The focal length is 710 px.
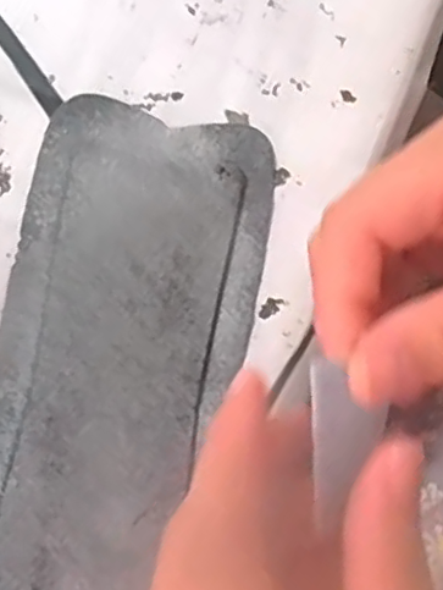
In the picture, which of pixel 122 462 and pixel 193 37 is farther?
pixel 193 37

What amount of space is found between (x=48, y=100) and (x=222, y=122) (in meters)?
0.075

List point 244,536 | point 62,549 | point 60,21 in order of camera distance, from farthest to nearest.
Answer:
point 60,21 > point 62,549 > point 244,536

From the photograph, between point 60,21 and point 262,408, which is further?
point 60,21

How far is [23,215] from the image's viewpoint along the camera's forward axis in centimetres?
29.0

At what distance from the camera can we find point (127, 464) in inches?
10.84

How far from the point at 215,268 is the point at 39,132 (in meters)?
0.094

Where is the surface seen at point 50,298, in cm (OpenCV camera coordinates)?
(-6.8, 0.1, 28.6)

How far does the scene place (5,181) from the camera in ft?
0.964

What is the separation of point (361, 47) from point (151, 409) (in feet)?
0.580

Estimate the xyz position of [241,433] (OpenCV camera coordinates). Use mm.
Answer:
(5, 34, 184)

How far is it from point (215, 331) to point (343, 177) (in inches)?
3.27

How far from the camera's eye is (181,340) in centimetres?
28.3

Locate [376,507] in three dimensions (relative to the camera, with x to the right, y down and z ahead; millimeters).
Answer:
(36, 49, 175)

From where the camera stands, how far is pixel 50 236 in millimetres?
289

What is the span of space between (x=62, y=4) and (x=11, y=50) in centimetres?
3.1

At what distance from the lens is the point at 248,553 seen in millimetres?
171

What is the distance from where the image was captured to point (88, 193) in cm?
29.1

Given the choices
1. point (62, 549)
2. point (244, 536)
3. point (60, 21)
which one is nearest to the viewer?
point (244, 536)

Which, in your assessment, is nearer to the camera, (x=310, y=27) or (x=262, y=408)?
(x=262, y=408)

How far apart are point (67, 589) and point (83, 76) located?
0.655ft

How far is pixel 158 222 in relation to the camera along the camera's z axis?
0.290 m

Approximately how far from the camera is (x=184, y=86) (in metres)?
0.300
